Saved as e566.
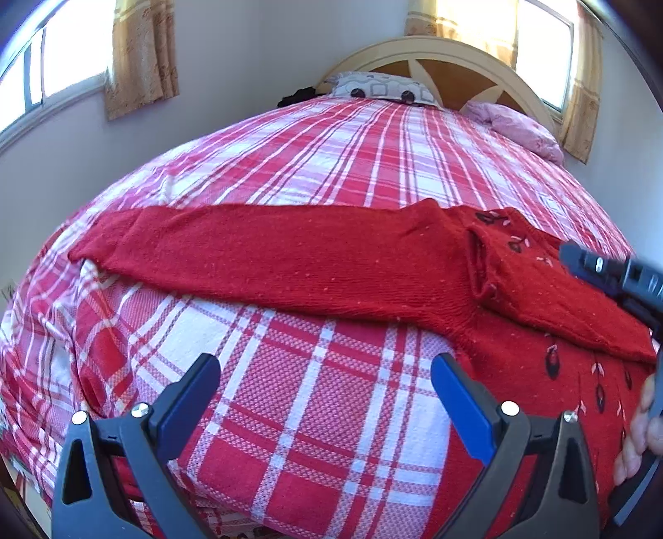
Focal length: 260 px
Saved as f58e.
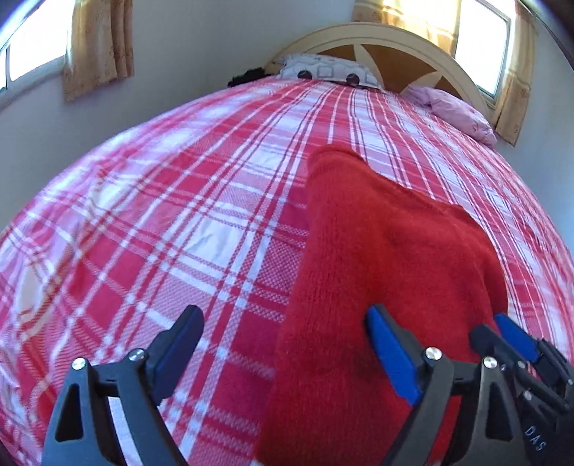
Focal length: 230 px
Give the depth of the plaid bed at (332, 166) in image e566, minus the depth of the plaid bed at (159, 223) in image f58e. 13.3 cm.
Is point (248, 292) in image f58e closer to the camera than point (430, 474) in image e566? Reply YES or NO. NO.
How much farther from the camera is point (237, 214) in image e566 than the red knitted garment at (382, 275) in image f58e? 9.6 cm.
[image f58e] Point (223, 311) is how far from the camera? 13.0 cm.
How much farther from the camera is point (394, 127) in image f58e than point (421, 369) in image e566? 34.4 cm.
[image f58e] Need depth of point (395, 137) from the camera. 41.0 cm.
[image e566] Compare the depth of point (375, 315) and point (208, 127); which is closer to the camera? Point (375, 315).
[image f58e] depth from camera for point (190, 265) 15.1 cm.
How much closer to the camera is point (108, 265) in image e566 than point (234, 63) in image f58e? 111.5 cm.
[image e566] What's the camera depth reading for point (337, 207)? 22.8 cm.
